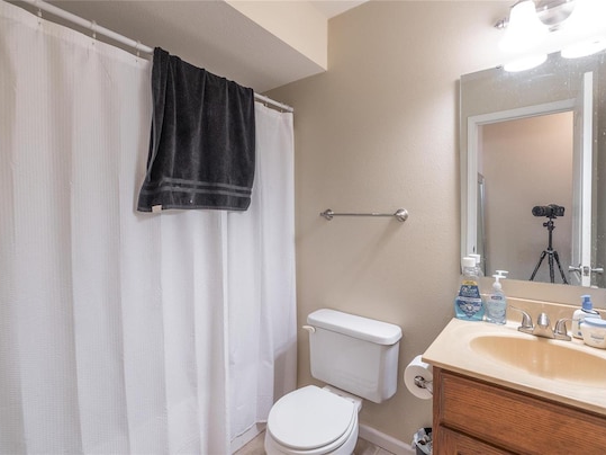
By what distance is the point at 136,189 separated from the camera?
50.6 inches

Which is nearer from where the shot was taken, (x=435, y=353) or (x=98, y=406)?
(x=435, y=353)

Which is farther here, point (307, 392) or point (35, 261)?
point (307, 392)

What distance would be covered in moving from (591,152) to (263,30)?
1401mm

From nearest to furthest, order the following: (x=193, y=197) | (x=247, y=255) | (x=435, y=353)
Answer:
(x=435, y=353) → (x=193, y=197) → (x=247, y=255)

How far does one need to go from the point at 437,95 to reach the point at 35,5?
5.07 feet

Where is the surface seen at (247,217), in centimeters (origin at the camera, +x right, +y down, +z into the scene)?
(-31, -5, 175)

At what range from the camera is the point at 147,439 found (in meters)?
1.33

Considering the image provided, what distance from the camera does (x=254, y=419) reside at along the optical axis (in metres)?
1.78

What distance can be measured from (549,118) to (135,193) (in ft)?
5.46

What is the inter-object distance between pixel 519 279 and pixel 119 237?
1609 millimetres

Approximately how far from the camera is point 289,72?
1.79 m

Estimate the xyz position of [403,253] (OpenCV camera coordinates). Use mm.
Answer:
(501, 132, 1509)

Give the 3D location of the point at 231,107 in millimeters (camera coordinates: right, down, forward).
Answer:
(-358, -602, 1564)

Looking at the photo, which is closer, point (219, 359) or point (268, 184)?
point (219, 359)

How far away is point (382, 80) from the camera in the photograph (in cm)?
156

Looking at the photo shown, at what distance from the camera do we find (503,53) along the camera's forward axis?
48.7 inches

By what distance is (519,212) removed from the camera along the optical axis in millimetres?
1220

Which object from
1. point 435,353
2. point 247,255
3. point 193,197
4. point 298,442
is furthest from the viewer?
point 247,255

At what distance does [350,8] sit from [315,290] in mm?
1597

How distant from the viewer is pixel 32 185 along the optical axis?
1054 mm

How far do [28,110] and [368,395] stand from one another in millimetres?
1754

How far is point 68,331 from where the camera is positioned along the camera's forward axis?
1134 millimetres
